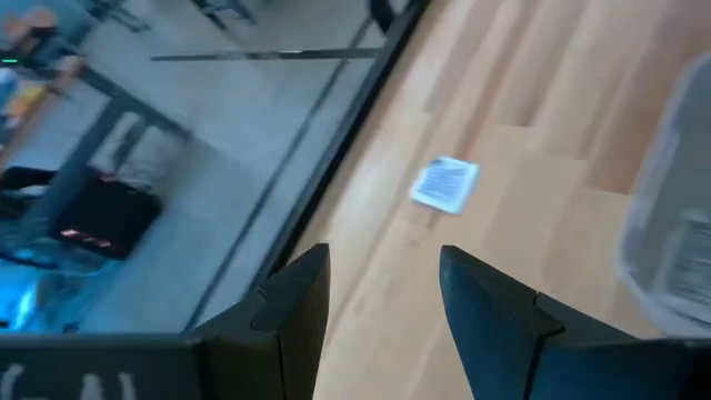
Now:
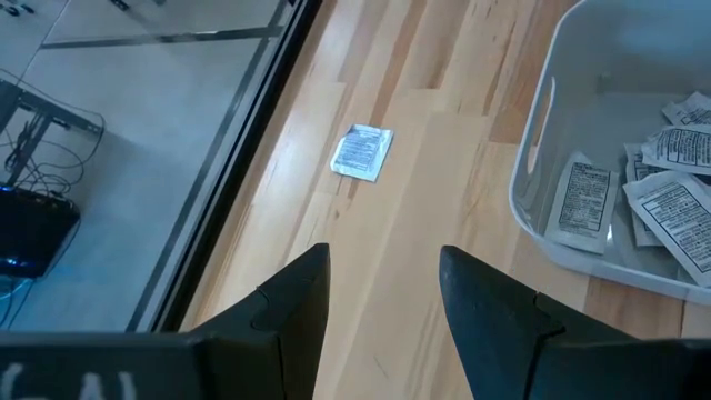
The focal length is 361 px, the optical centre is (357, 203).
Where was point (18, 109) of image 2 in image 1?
[125, 111]
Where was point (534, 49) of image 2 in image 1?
[645, 93]
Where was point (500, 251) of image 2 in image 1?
[594, 302]
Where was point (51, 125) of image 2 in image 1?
[149, 127]
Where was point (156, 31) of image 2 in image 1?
[246, 48]
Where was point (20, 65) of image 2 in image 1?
[133, 74]
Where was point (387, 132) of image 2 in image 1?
[473, 167]
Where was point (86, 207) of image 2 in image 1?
[168, 202]
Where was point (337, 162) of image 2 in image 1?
[418, 191]
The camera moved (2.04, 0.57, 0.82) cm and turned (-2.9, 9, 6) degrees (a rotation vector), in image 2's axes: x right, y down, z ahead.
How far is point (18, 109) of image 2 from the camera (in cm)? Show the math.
Same point in image 1: (125, 111)
Lens distortion: small
With the camera's turn undone = (125, 111) rotated by (2.9, -9, -6) degrees = (20, 110)
Disparity in x = 20 - 18 = 2 px, too small to triangulate
Depth by eye ≈ 240.5 cm
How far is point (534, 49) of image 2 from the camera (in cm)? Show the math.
Same point in image 1: (645, 93)
Lens distortion: small
With the camera's turn undone = (645, 93) rotated by (2.9, -9, -6) degrees = (554, 60)
Disparity in x = 554 - 534 = 20 px
Pixels from centre = 554 - 357 = 197 px
Depth = (focal length · move right - pixels from centre · move ahead) / disparity = (361 · 2.04 - 197 · 0.82) / 20 = (736.44 - 161.54) / 20 = 574.9 / 20 = 28.7 cm
